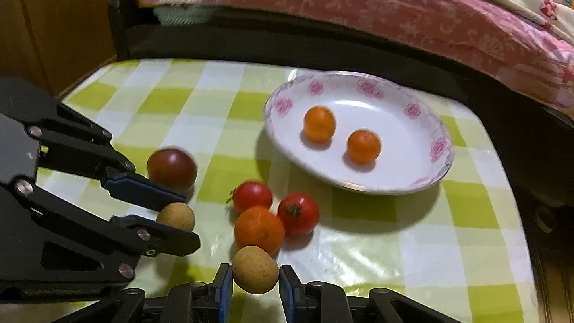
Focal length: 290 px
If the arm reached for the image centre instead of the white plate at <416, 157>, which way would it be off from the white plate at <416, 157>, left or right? left
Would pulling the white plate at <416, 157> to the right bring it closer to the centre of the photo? no
